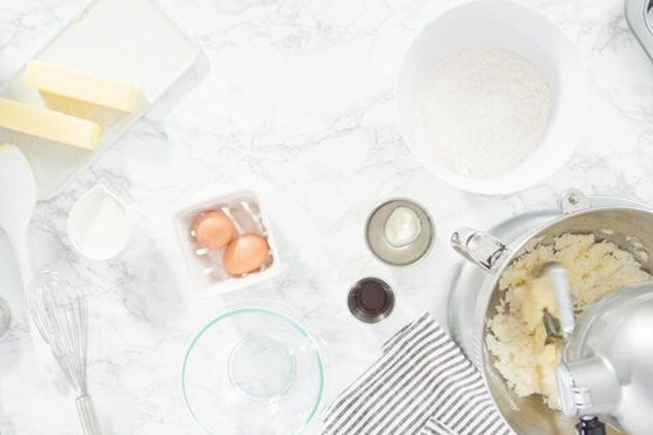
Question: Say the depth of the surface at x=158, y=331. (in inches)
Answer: Roughly 50.5in.

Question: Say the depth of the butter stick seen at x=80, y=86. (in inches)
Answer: Roughly 48.8in.

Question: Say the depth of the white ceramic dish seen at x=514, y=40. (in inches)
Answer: Roughly 47.1in.

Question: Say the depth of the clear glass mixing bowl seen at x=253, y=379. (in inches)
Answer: Roughly 51.1in.

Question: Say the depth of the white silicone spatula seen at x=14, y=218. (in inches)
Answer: Roughly 49.1in.

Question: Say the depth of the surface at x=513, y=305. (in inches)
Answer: Roughly 46.4in.

